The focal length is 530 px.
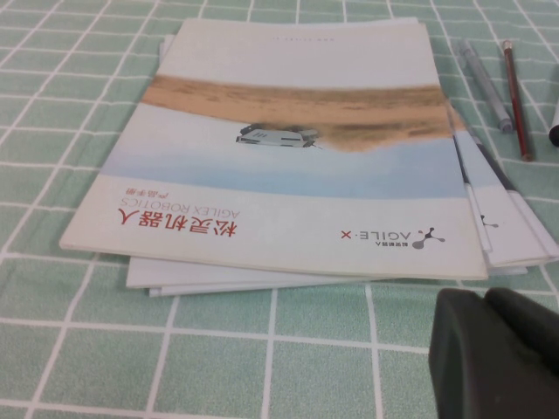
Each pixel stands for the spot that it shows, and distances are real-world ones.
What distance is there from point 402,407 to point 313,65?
30.7cm

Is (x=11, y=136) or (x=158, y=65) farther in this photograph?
(x=158, y=65)

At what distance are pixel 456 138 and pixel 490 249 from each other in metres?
0.108

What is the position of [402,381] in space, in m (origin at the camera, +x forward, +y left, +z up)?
(0.239, -0.054, -0.075)

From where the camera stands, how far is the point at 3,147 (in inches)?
15.24

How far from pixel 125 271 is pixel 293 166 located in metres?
0.127

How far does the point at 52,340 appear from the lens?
264mm

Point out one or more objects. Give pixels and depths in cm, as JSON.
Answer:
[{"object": "booklets", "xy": [288, 148], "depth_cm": 36.7}]

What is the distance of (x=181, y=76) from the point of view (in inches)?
17.46

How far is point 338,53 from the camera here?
1.531ft

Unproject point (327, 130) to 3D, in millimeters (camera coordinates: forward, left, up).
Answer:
(380, -33, 60)

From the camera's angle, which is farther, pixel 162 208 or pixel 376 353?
pixel 162 208

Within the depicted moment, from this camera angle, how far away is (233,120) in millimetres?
395

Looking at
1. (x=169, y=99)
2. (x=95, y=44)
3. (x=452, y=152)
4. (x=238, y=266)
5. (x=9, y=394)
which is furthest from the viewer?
(x=95, y=44)

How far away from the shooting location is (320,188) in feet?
1.093

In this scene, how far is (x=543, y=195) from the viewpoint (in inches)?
12.98

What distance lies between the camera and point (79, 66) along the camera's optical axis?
1.555 feet

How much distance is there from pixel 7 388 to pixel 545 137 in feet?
1.195
